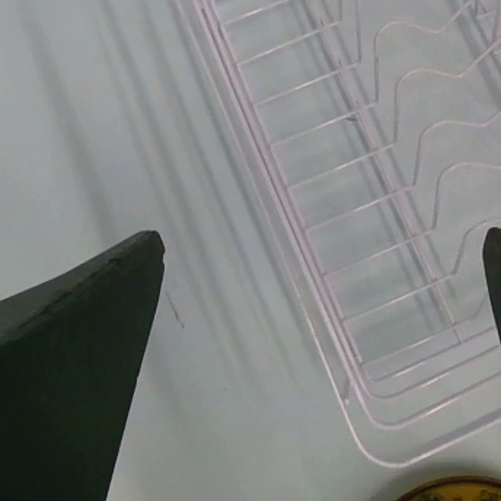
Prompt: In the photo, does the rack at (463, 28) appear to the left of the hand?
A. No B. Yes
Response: A

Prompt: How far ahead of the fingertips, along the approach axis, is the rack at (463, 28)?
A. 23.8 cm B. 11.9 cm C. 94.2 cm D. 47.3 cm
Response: A

